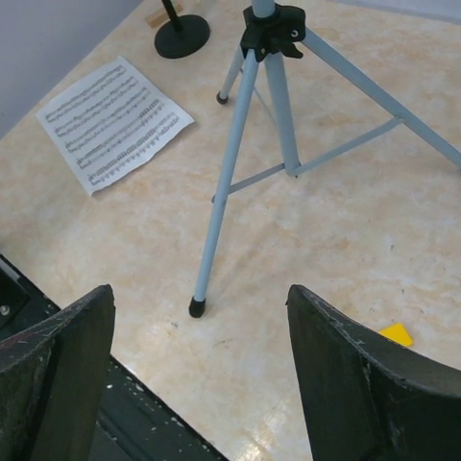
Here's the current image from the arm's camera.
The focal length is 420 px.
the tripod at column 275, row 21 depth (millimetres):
354
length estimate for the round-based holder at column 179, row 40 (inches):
4
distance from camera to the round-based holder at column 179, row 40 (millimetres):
793
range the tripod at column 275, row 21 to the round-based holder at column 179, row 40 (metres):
0.49
